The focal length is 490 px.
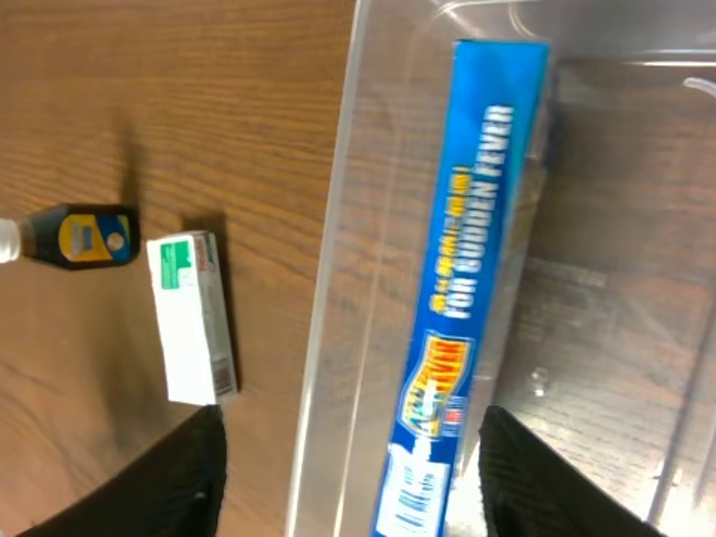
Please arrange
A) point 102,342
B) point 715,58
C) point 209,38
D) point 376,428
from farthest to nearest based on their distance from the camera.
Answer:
point 102,342 → point 209,38 → point 376,428 → point 715,58

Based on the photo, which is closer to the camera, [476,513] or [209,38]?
[476,513]

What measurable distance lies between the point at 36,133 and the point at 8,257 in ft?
0.76

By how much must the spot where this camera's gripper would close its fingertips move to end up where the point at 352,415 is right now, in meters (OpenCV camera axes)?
(-0.002, 0.056, 0.202)

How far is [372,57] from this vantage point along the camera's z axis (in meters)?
0.27

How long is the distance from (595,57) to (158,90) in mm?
312

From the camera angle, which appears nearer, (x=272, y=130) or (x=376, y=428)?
(x=376, y=428)

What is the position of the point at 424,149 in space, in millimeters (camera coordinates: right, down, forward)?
(35, -62, 255)

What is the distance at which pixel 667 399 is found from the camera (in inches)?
8.05

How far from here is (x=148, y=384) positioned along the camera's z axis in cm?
41.8

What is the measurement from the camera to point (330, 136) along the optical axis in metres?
0.29

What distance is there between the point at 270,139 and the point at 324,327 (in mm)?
127

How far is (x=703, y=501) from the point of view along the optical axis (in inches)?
7.93

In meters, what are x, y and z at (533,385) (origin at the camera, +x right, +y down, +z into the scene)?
(0.085, 0.057, 0.235)

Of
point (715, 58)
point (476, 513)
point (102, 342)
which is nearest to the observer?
point (715, 58)

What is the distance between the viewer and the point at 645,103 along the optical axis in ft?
0.65

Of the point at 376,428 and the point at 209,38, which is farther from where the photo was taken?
the point at 209,38

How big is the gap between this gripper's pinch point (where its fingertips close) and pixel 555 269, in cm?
16.3

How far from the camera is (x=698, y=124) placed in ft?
0.62

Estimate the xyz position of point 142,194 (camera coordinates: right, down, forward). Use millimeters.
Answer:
(-179, -61, 399)

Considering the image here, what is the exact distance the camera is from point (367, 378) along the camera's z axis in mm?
289

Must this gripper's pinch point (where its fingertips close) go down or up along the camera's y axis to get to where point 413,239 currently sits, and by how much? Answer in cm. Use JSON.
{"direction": "up", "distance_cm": 5.0}

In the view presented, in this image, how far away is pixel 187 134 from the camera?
0.36 metres

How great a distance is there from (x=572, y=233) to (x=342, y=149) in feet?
0.44

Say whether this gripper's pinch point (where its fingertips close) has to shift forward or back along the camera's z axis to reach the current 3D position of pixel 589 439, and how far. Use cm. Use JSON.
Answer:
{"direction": "forward", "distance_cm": 12.7}

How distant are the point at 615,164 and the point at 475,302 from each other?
0.364ft

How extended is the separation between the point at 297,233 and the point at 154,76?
0.19 metres
